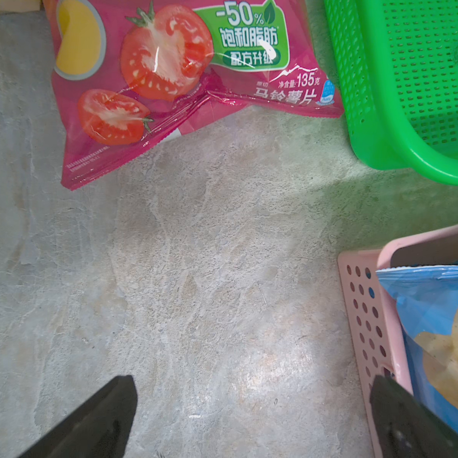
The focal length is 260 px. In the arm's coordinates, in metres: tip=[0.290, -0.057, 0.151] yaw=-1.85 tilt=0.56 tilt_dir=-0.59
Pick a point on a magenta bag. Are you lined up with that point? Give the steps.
Magenta bag: pixel (175, 71)
Spot straight below the gripper: (226, 308)
Error right in the picture ≈ -0.037 m
Error up in the picture ≈ 0.144 m
Picture right, in the arm's axes = (cos(yaw), sin(yaw)) = (cos(-1.85), sin(-1.85)) = (-0.276, -0.961)
Picture up, in the arm's axes = (-sin(yaw), cos(yaw)) = (0.961, -0.276)
Move = error right × picture right + error up × picture up = -0.037 × (-0.276, -0.961) + 0.144 × (0.961, -0.276) = (0.149, -0.004) m
Goal = tip + move = (0.290, -0.057) + (0.149, -0.004) = (0.439, -0.061) m
Length of the move = √(0.149² + (-0.004)²) = 0.149 m
Lined up (within 0.02 m)? 0.149 ≥ 0.02, so no
